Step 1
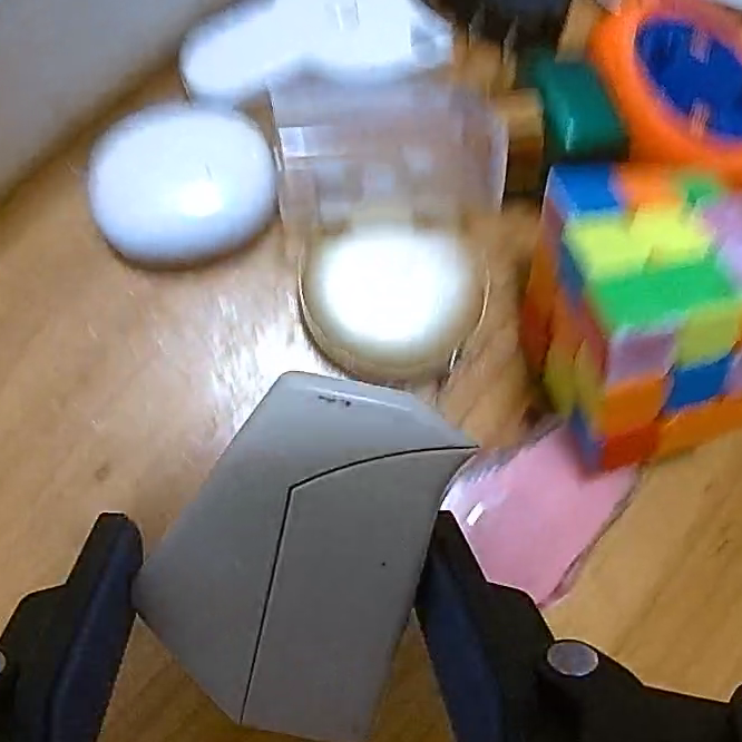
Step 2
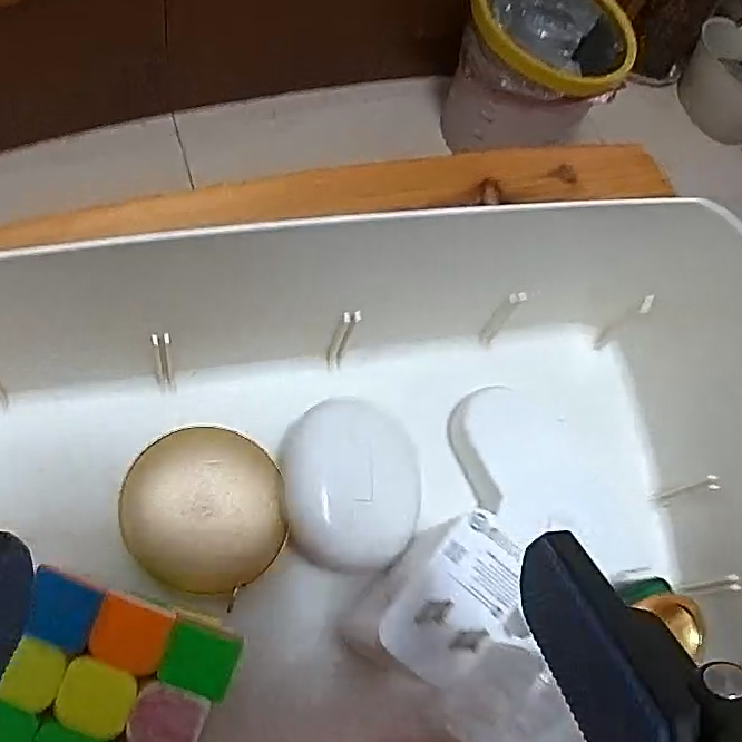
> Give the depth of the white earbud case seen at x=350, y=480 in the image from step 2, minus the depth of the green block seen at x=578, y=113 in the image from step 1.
36 millimeters
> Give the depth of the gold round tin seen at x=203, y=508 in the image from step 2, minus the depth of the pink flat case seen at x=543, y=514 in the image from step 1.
32 millimeters
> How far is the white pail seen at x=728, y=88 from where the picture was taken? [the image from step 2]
1069 millimeters
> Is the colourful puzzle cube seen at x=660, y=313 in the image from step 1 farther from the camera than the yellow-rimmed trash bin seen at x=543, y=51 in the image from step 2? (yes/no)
no
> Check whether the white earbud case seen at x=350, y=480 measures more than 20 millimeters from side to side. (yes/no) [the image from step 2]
yes
